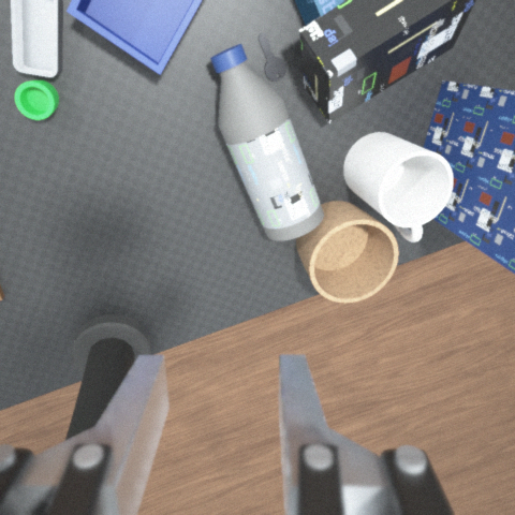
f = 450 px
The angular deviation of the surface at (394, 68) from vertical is 38°.
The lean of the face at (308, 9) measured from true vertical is 0°.
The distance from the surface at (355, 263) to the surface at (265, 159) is 19.4cm.
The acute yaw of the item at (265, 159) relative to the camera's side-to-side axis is 68°.
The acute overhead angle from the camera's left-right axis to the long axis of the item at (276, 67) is 56°.
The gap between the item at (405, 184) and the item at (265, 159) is 4.1cm.
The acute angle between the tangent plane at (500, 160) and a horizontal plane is 90°.
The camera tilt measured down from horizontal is 62°.
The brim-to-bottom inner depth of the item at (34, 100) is 2.1cm.
